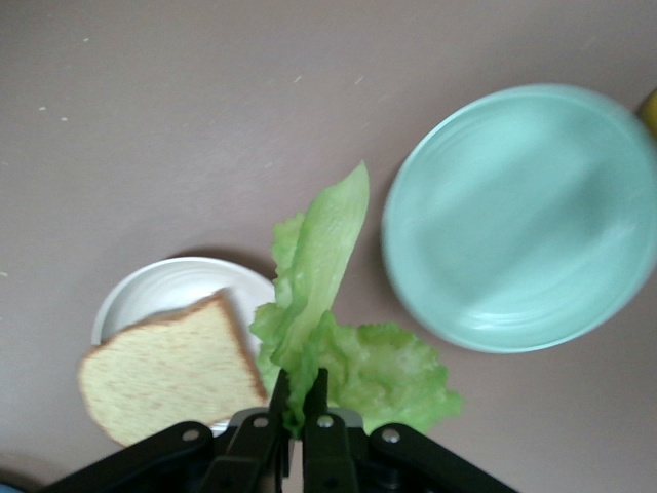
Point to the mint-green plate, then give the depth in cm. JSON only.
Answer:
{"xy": [525, 216], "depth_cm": 31.0}

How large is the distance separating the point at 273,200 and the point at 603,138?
0.250 metres

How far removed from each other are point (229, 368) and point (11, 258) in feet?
0.745

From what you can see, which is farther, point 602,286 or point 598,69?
point 602,286

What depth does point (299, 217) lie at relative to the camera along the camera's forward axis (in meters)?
0.154

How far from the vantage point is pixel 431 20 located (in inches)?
11.19

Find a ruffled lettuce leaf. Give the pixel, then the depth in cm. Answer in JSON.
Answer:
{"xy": [329, 329], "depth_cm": 15.8}

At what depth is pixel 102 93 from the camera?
318mm

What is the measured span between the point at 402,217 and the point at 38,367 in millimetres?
384

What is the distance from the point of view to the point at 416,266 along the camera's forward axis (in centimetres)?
32.2

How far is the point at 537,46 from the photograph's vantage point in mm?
283

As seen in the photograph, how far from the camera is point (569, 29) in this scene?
0.279m

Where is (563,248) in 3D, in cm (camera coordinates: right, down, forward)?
(18.5, 0.0, 31.4)

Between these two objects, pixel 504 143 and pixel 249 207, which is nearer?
pixel 504 143

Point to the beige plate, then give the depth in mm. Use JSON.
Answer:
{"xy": [175, 292], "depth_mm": 335}

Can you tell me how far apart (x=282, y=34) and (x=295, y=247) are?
0.708 ft

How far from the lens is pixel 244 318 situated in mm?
347

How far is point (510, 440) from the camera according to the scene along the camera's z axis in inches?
14.58

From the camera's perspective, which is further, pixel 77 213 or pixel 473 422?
pixel 473 422

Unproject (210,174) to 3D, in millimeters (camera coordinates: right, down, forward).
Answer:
(-99, -61, 327)
